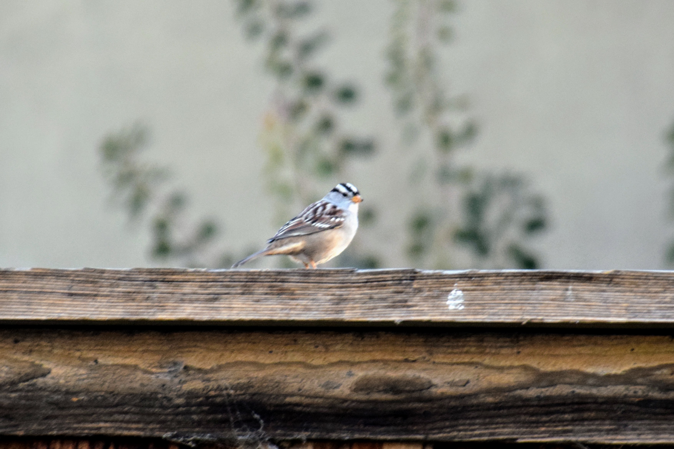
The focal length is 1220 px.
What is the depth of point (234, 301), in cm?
81.8
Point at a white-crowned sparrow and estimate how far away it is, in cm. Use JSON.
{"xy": [317, 229], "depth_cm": 128.8}
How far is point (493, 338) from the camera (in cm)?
82.8
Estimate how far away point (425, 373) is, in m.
0.83
